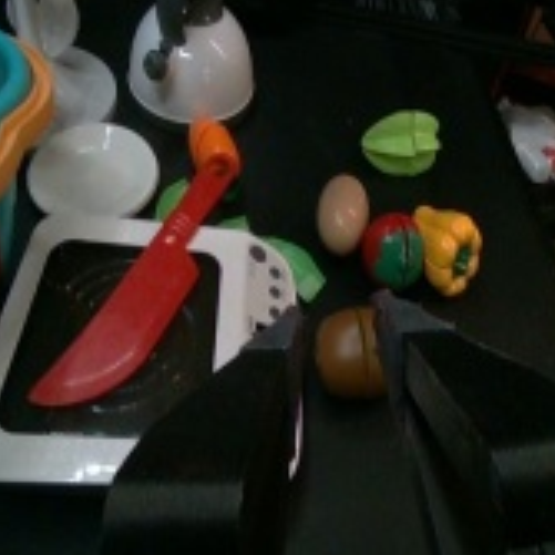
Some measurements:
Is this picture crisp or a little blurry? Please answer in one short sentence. The picture is a little blurry, with soft edges and not much fine detail.
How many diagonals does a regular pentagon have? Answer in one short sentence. A regular pentagon has five diagonals.
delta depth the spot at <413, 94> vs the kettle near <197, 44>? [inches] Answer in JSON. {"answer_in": 5.5}
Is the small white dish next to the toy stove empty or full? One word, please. Empty
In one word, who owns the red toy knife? Unknown
